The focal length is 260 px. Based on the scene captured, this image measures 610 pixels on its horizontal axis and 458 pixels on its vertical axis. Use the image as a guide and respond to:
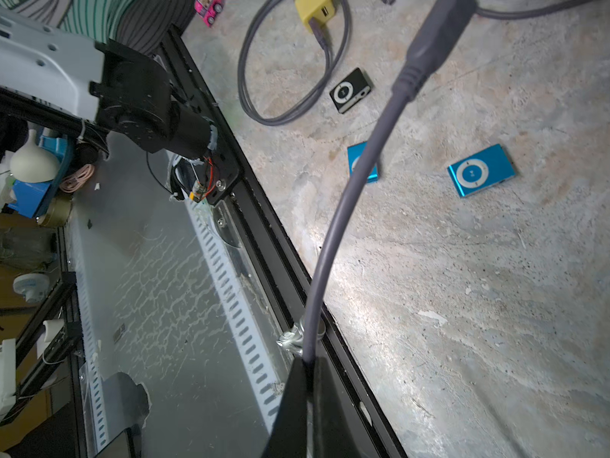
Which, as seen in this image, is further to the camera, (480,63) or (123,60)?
(123,60)

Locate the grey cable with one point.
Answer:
(346, 199)

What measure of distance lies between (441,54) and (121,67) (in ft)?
1.06

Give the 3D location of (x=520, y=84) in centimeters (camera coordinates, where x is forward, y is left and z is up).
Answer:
(21.5, -18.3, 11.4)

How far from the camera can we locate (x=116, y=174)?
0.54m

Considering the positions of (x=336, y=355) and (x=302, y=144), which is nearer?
(x=336, y=355)

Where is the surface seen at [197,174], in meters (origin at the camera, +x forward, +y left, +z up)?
(0.379, 0.158, 0.074)

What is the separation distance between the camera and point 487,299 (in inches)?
8.09

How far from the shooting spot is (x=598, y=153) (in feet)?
0.61

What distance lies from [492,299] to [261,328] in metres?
0.23

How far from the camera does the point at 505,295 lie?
0.20 meters

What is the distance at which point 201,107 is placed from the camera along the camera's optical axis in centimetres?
41.3

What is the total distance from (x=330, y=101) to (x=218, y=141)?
17.4 cm

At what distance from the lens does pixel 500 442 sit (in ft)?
0.62

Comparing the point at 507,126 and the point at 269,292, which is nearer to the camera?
the point at 507,126

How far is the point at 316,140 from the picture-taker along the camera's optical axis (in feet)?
1.01

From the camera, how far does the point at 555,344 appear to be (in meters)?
0.18

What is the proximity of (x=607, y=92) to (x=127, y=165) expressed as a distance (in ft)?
2.20
